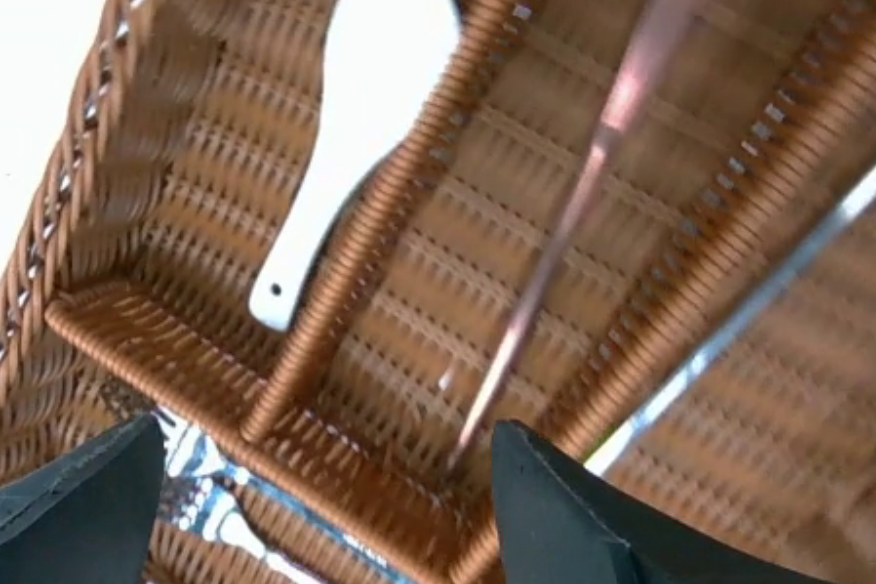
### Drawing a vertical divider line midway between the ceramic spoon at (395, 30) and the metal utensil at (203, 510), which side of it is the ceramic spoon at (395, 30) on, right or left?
right

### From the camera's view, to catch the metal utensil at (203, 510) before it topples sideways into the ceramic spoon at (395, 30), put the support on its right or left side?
right

